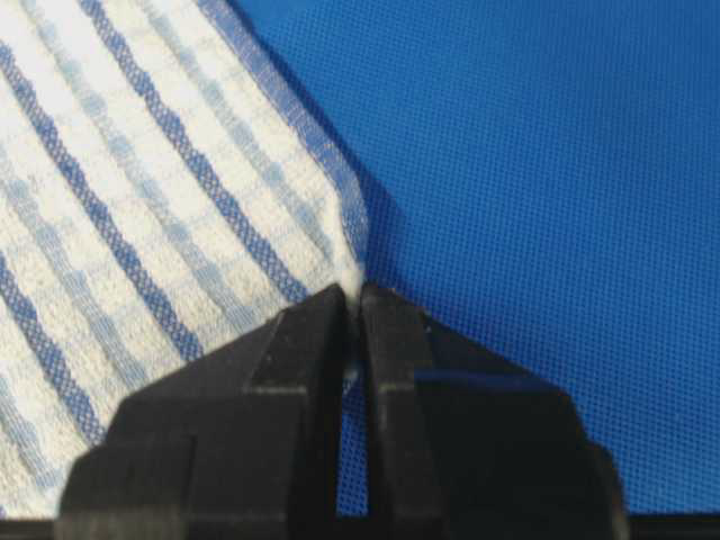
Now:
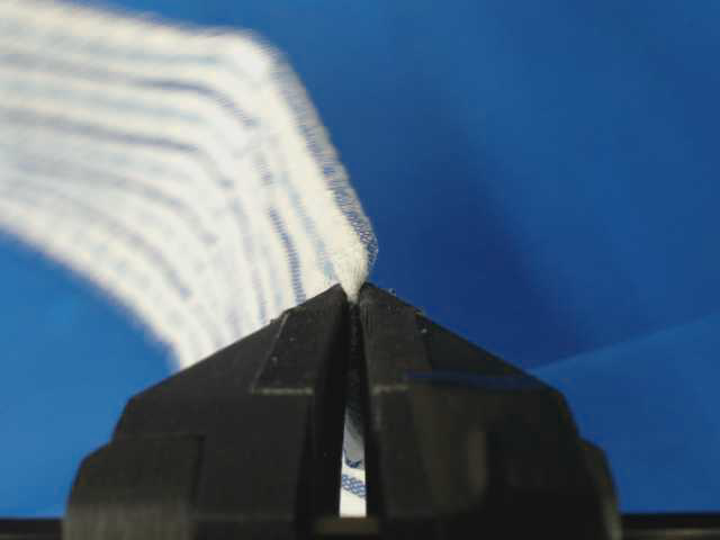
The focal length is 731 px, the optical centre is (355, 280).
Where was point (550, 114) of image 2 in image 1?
out of view
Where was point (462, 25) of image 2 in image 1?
out of view
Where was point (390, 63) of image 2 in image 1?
out of view
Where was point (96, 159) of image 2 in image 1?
out of view
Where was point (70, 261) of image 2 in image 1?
out of view
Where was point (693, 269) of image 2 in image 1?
out of view
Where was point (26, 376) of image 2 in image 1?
out of view
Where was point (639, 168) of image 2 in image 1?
out of view
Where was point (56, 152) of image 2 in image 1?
out of view
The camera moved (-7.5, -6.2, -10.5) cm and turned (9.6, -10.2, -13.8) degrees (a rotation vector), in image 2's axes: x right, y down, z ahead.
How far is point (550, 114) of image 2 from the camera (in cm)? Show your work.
Match in image 1: out of view, so can't triangulate
Estimated depth ≈ 36.4 cm
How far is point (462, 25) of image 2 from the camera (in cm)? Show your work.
Match in image 1: out of view, so can't triangulate
Estimated depth ≈ 39.6 cm
